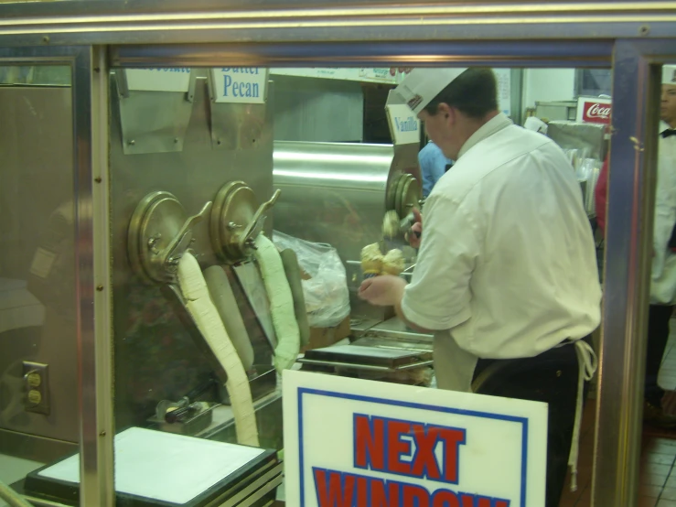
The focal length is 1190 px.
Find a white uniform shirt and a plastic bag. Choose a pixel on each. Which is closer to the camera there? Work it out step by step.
White uniform shirt: at (506, 248), depth ~ 297.1 cm
Plastic bag: at (320, 280), depth ~ 371.0 cm
Comparison: 297.1 < 371.0
Closer to the camera: white uniform shirt
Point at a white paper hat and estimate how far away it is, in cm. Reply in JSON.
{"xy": [424, 85], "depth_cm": 315.1}
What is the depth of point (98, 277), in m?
2.826
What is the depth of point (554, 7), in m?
2.397
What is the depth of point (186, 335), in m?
3.597
